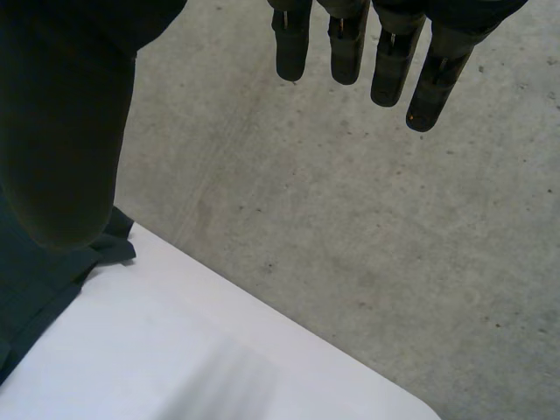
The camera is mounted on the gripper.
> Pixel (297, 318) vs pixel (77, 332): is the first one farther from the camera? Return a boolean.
true
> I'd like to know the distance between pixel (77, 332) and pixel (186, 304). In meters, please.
0.188
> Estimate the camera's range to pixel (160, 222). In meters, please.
0.767
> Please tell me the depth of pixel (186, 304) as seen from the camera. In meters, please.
0.576
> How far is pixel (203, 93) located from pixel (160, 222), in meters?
0.296
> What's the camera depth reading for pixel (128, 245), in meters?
0.625
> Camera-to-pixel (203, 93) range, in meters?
0.715
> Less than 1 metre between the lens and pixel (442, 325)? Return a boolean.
true
